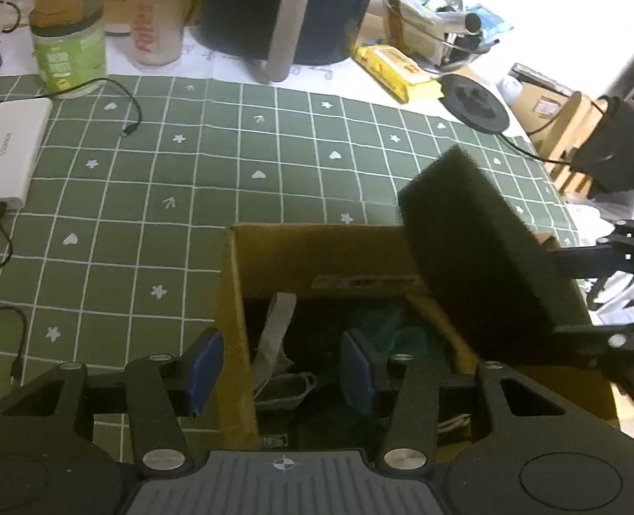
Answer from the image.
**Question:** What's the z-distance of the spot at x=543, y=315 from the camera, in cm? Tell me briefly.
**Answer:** The spot at x=543, y=315 appears at a camera distance of 15.3 cm.

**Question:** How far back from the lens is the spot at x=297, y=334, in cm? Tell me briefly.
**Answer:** The distance from the camera to the spot at x=297, y=334 is 29.8 cm.

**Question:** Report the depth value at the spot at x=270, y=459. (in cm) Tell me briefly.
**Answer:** In this image, the depth of the spot at x=270, y=459 is roughly 6.1 cm.

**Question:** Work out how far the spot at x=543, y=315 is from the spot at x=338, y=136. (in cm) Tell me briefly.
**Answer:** Straight-line distance, the spot at x=543, y=315 to the spot at x=338, y=136: 42.1 cm.

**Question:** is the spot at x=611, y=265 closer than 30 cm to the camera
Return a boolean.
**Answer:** true

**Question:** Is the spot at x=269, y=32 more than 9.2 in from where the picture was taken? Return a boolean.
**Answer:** true

